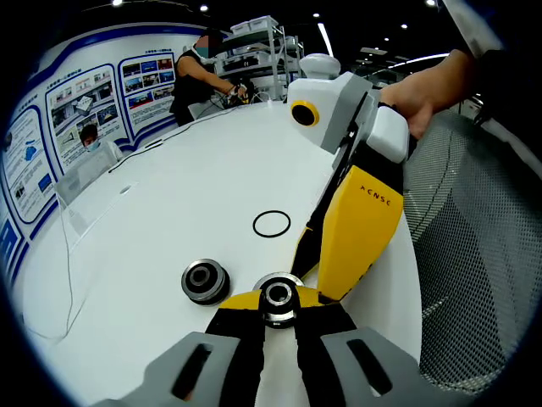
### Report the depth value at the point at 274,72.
1751 mm

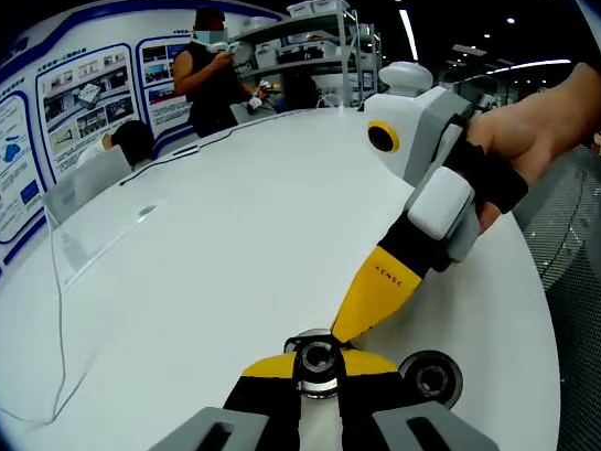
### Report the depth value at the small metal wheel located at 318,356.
123 mm

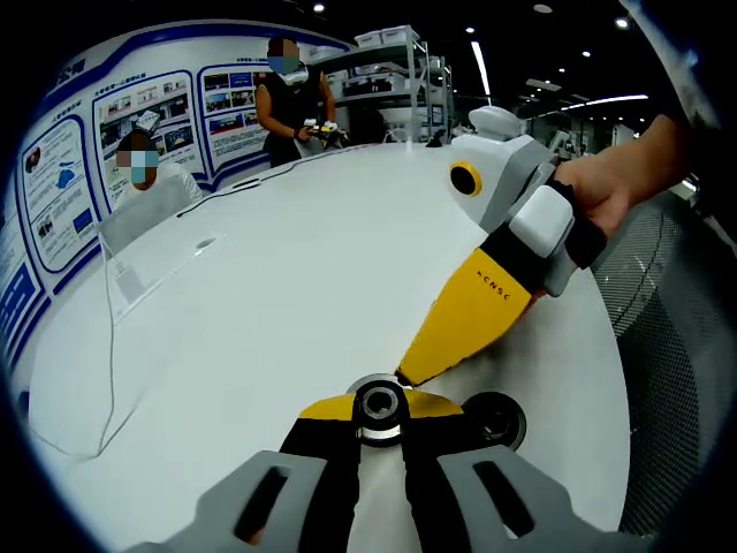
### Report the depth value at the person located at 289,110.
1108 mm

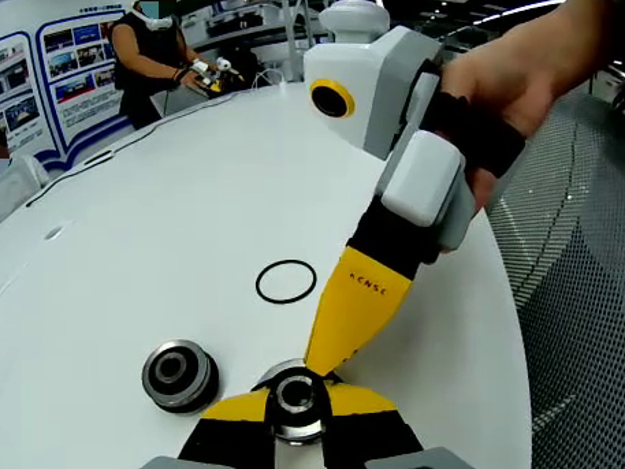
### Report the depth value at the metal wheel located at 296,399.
119 mm

